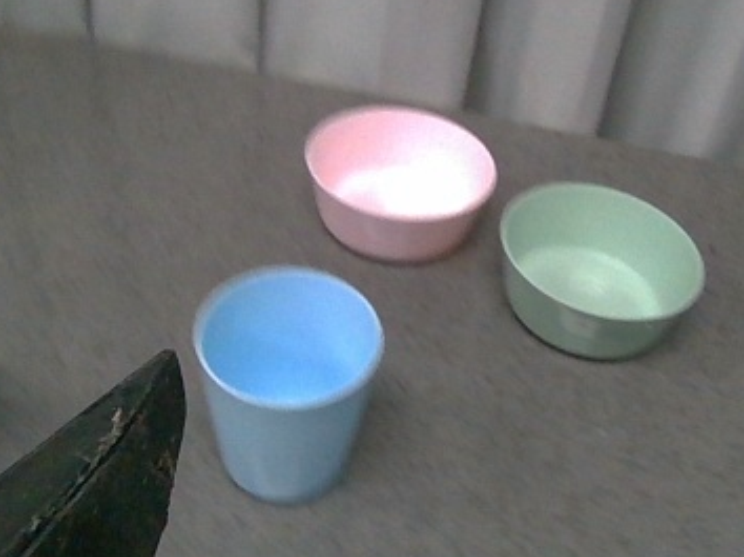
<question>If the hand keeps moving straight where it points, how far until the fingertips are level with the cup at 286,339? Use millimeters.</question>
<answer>Around 231mm.</answer>
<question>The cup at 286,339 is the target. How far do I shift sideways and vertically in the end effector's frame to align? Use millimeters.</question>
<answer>83mm left; 192mm down.</answer>
